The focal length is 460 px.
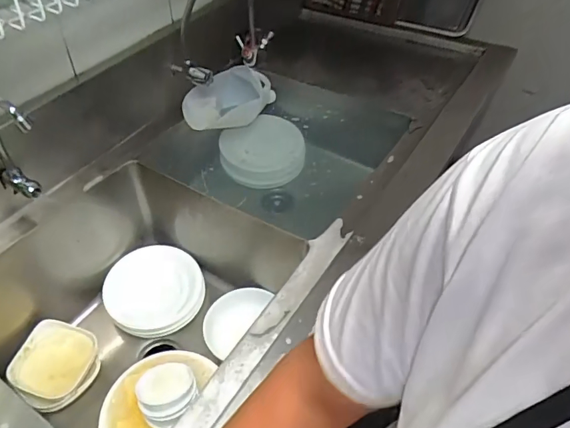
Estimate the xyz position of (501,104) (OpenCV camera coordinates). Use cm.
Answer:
(67.1, -34.1, 147.9)

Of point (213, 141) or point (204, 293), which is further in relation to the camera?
point (213, 141)

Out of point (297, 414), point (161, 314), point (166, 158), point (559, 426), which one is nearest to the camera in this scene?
point (559, 426)

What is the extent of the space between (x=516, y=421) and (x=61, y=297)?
1131 millimetres

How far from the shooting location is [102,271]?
1.133m

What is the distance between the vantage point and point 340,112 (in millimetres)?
1261

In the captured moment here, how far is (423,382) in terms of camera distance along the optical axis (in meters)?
0.280

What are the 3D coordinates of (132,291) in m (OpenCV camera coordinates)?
(-0.365, 0.184, 1.080)

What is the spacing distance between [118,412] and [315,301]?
48.8 centimetres

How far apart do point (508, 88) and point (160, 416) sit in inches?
52.94

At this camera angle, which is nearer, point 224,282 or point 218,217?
point 218,217

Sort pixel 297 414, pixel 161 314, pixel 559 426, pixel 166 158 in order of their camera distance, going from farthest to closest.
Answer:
pixel 166 158 > pixel 161 314 > pixel 297 414 > pixel 559 426

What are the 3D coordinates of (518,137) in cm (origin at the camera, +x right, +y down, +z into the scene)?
(12.5, -4.1, 25.7)

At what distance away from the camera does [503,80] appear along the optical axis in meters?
1.434

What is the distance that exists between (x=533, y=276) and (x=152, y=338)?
97.6 centimetres

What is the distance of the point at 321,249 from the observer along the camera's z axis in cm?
85.3

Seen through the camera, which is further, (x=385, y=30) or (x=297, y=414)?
(x=385, y=30)

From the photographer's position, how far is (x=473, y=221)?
0.822ft

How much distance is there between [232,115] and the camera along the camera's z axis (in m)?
1.201

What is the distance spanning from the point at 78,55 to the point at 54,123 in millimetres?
331

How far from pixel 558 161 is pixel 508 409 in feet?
0.394

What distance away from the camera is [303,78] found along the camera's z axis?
1.401 metres

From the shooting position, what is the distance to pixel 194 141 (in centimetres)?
120.4
